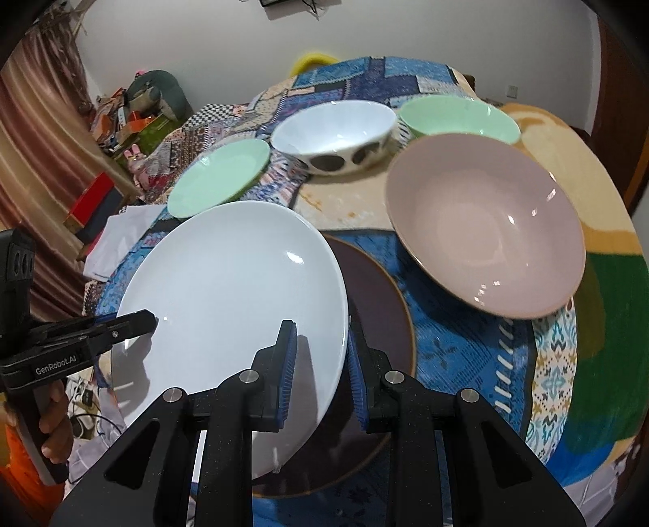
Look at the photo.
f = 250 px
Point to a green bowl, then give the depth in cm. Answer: column 458, row 116, 24.4 centimetres
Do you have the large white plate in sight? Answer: Yes
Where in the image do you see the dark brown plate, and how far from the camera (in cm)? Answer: column 377, row 304, 14.4 centimetres
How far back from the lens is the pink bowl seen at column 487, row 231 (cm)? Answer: 17.0
